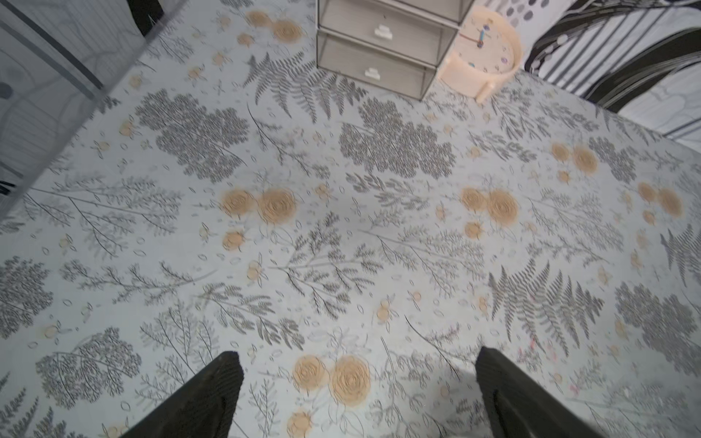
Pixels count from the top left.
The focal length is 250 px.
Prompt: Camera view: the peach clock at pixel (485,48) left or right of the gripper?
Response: Right

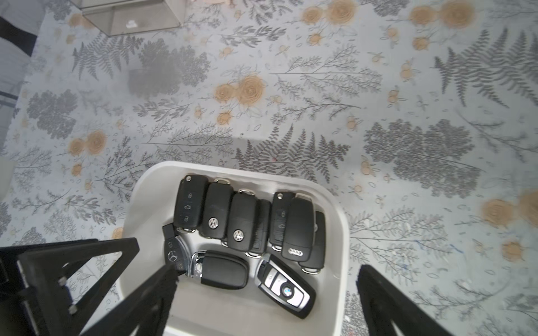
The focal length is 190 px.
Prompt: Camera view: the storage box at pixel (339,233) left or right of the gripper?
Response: Right

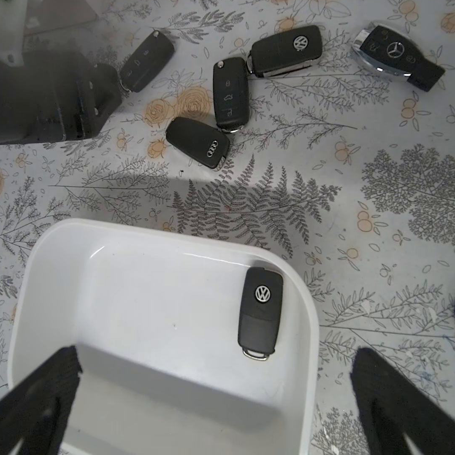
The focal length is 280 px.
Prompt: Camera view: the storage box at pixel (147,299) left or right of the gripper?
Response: Left

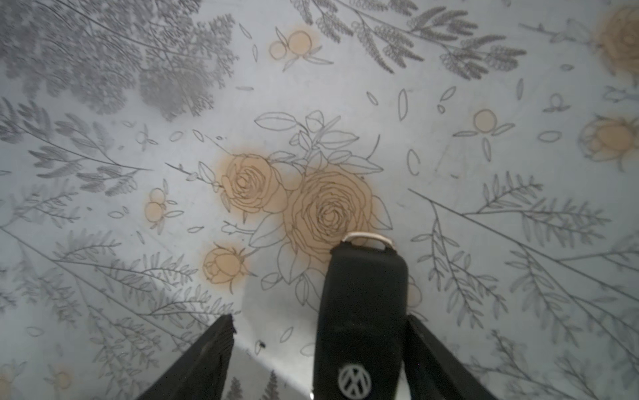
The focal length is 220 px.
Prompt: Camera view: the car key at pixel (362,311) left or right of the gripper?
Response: Right

